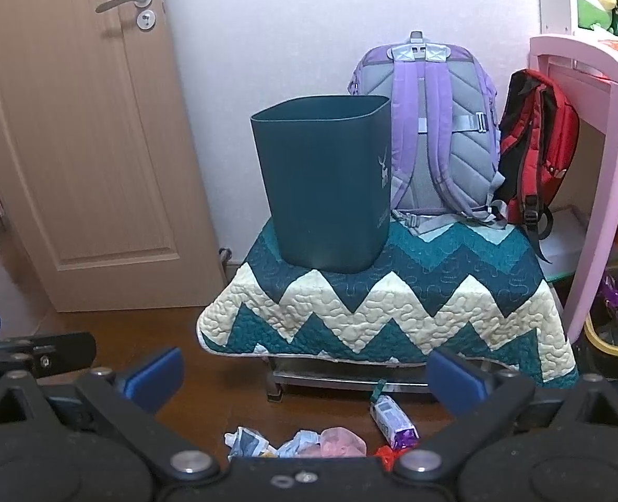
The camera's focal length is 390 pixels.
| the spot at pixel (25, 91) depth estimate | 87.3 centimetres |
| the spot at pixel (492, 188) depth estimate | 77.9 centimetres |
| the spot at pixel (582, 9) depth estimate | 55.3 centimetres |
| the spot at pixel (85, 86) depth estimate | 88.9 centimetres |
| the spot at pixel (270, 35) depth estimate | 92.3 centimetres |
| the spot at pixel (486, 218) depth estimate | 77.9 centimetres |
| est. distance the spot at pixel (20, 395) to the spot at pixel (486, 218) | 85.0 centimetres |
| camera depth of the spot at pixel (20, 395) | 6.7 centimetres |
